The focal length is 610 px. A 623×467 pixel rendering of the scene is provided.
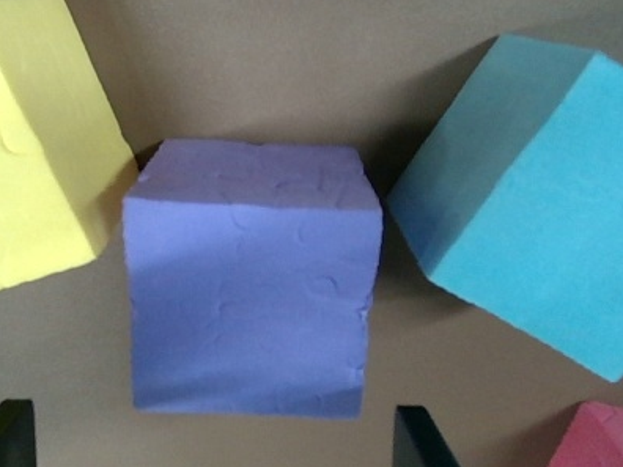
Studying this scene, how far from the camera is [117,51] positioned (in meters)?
0.178

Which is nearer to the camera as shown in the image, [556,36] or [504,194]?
[504,194]

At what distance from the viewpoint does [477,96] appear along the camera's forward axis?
17.6 centimetres

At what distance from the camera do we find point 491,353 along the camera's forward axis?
9.00 inches

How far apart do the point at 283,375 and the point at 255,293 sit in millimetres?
24

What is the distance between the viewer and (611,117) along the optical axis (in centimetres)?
13.5

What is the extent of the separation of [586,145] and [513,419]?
13.8cm

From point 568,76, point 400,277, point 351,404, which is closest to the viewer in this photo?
point 568,76

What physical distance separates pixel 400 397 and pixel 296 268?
0.363 ft

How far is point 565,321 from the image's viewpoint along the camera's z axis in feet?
0.506

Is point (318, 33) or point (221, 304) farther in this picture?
point (318, 33)

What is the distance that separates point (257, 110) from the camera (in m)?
0.188

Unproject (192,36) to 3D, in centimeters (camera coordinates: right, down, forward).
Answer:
(-3.6, -5.9, 17.8)

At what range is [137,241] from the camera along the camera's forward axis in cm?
13.9

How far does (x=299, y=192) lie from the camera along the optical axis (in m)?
0.150

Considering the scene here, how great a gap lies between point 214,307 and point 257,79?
2.98 inches

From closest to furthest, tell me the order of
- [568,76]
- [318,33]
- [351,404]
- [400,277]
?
1. [568,76]
2. [351,404]
3. [318,33]
4. [400,277]

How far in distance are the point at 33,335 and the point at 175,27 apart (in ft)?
0.402

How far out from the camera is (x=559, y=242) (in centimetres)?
14.6

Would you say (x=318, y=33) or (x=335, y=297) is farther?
(x=318, y=33)

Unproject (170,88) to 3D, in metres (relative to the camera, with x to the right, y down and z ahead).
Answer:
(-0.044, -0.045, 0.184)

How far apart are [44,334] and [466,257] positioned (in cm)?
15.3

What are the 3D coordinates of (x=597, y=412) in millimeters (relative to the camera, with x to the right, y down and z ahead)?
(104, 65, 236)
